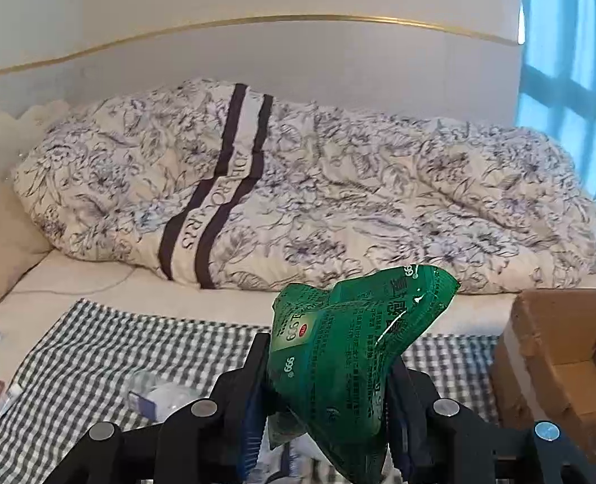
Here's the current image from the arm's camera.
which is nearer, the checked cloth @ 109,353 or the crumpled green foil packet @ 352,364 crumpled green foil packet
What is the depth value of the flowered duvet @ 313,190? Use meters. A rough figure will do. 0.86
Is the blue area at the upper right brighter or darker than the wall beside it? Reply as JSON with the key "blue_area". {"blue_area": "brighter"}
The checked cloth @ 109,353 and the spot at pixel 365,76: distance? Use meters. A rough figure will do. 1.19
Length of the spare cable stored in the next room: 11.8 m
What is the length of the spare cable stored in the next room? 11.8 m
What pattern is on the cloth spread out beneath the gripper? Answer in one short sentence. The cloth has a small black-and-white check pattern.
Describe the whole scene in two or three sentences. A black two-fingered gripper holds up a shiny green packet in front of a checked cloth. Behind it, a bulky floral cover with two dark stripes lies against a pale wall with a gold trim line. A brown cardboard box sits at the right, below a bright blue curtain.
